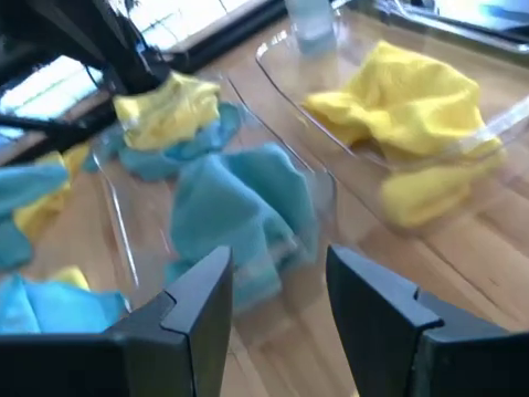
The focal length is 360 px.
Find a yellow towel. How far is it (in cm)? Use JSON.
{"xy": [164, 114], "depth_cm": 50.6}
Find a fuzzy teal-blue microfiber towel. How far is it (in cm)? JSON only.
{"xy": [242, 205], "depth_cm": 28.9}
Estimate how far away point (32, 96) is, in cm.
97.0
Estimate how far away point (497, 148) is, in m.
0.265
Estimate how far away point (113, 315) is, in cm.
36.4
